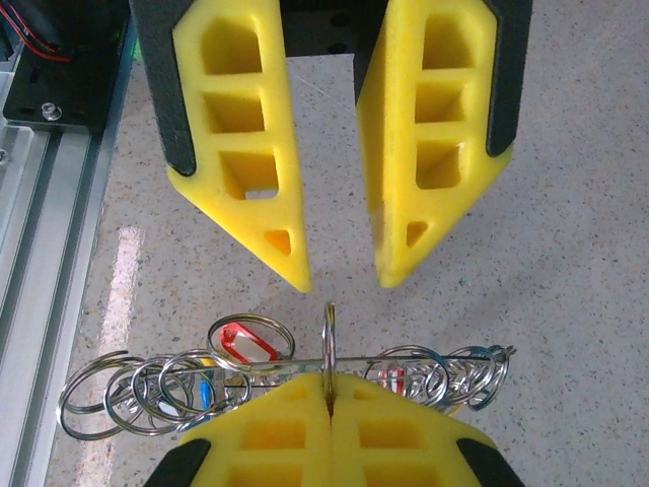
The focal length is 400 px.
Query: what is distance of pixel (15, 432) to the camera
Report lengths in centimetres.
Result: 23.6 cm
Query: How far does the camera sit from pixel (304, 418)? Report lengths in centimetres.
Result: 7.0 cm
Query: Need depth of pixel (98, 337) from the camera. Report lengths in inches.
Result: 10.3 in
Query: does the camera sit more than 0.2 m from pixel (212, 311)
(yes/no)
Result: yes
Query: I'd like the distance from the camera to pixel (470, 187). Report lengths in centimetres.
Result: 8.3 cm
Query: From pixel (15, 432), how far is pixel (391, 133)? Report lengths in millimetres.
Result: 287 mm
